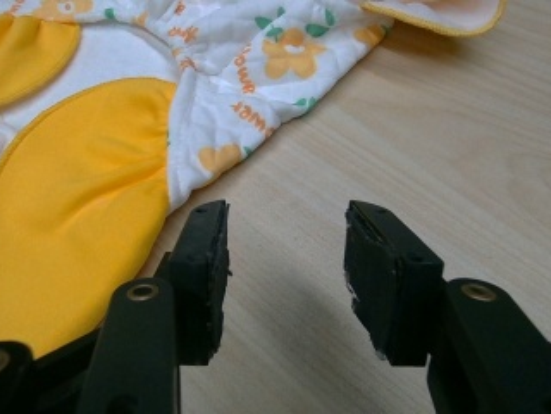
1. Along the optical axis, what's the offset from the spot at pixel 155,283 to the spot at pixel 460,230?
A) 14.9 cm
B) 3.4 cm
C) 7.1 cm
C
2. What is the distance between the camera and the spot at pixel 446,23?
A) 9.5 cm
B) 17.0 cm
B
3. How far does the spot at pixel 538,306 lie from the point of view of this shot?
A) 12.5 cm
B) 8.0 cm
A
